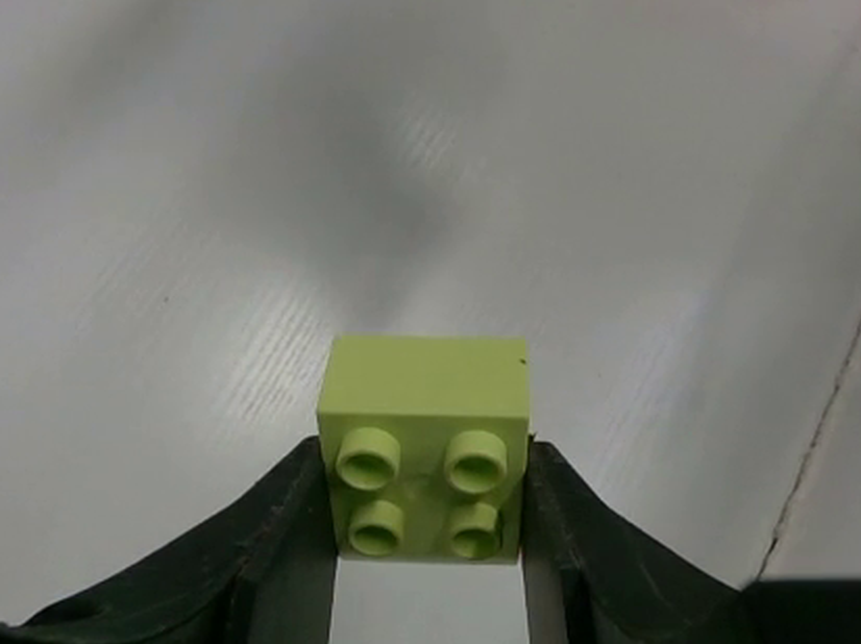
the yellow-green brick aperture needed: 0.031 m
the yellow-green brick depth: 0.120 m
